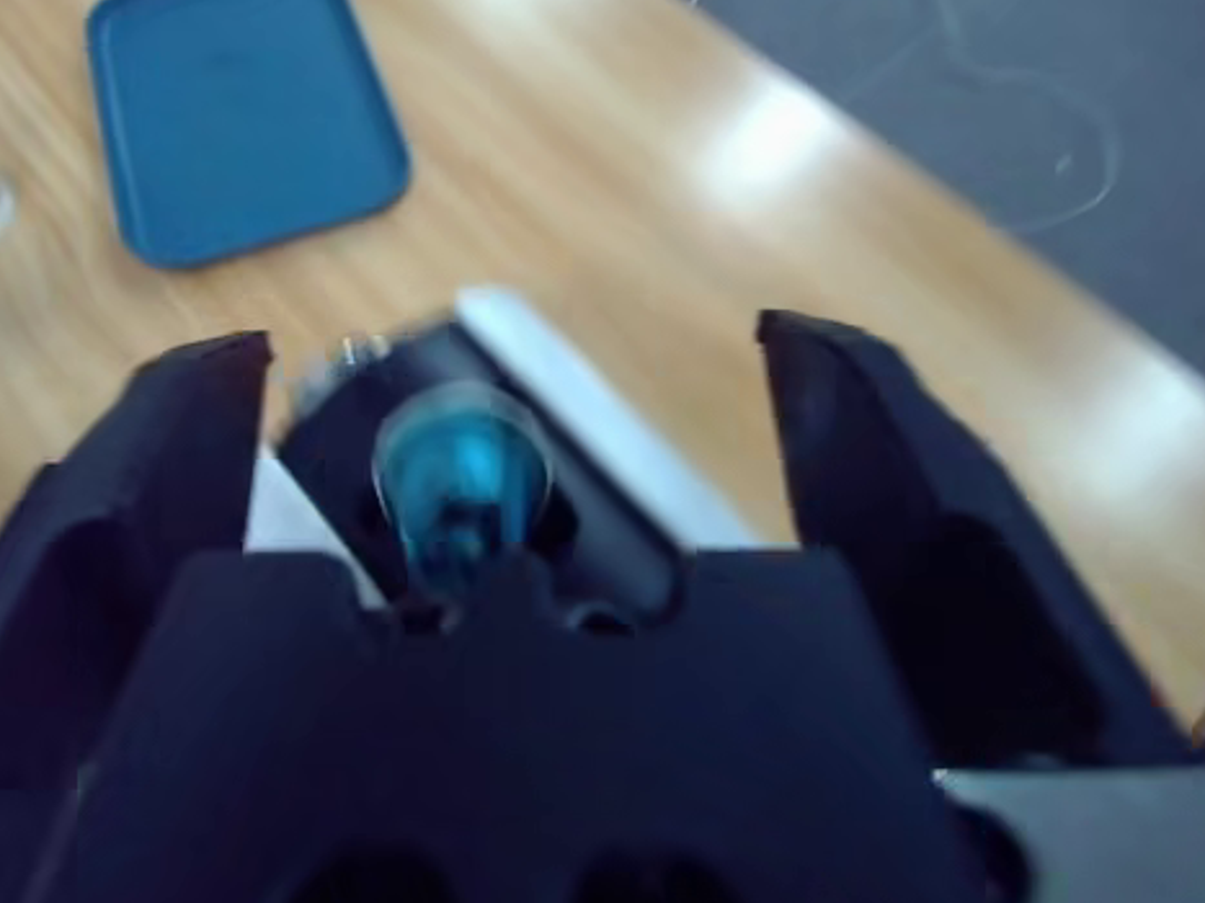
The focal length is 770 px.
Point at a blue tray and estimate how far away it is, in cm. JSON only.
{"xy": [251, 135], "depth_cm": 47.4}
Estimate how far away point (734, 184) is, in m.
0.467
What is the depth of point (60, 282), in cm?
43.0
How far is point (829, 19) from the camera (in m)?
1.649
